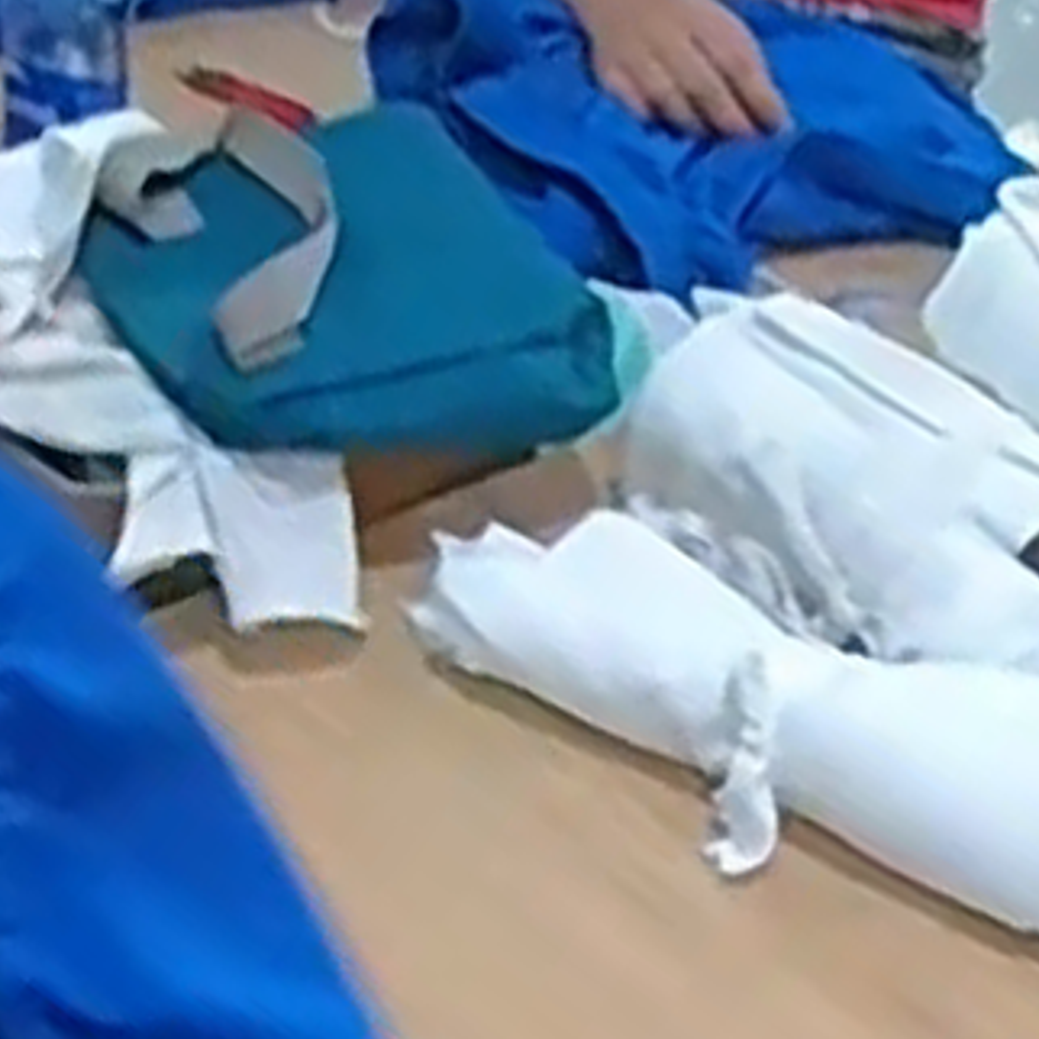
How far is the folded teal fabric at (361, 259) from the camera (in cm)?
92.9
